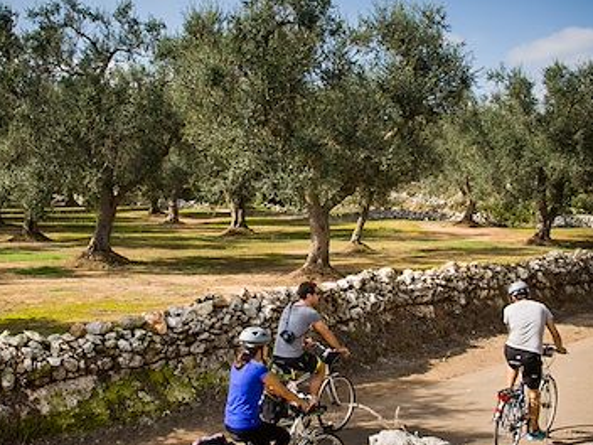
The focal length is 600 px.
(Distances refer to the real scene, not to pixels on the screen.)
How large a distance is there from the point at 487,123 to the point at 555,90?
5.06 metres

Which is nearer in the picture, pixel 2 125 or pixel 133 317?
pixel 133 317

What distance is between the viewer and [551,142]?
42.1m

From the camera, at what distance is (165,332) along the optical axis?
11931 millimetres

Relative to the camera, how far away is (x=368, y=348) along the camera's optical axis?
15.1 m

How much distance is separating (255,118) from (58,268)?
1271 centimetres

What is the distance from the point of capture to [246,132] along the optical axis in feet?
76.4

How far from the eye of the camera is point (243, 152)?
23.1m

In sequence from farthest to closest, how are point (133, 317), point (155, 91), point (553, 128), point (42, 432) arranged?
point (553, 128)
point (155, 91)
point (133, 317)
point (42, 432)

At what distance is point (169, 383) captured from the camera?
38.1ft

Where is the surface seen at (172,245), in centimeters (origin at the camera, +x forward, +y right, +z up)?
(4039, -851, -155)

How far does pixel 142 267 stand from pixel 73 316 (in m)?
12.0

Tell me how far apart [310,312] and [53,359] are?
15.4 feet

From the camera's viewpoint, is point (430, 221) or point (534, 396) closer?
point (534, 396)

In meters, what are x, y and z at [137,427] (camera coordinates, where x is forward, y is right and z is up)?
(10.51, -2.87, -3.68)

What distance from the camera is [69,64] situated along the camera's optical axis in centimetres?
2881

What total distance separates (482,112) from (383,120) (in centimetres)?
2742

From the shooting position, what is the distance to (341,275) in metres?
27.0

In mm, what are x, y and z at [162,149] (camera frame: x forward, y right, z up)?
(29389, -6681, 3641)

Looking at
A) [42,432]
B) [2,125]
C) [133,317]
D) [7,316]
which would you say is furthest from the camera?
[2,125]

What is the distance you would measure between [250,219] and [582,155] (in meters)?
37.5

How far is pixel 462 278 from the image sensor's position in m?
18.7

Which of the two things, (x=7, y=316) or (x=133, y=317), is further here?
(x=7, y=316)
